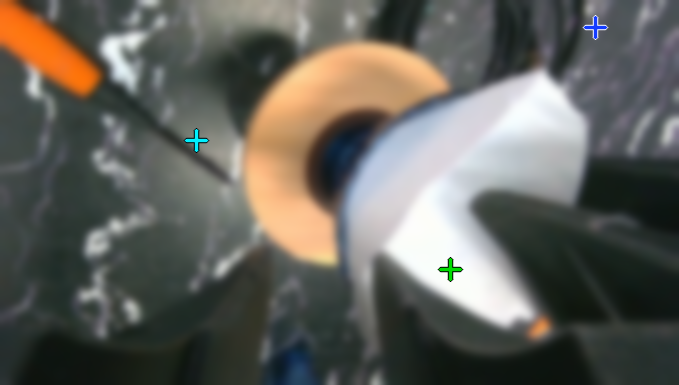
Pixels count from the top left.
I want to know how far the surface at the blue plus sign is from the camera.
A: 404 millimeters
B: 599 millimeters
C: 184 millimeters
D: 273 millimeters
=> A
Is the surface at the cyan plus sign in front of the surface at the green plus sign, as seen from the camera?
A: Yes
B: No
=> B
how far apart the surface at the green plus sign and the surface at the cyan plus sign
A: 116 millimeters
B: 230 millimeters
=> B
